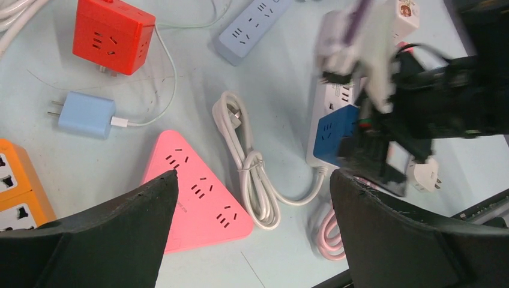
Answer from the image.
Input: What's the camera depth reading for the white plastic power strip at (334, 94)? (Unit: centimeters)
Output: 39.7 cm
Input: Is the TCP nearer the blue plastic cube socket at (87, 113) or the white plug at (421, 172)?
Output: the blue plastic cube socket
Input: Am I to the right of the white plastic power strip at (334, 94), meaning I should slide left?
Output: no
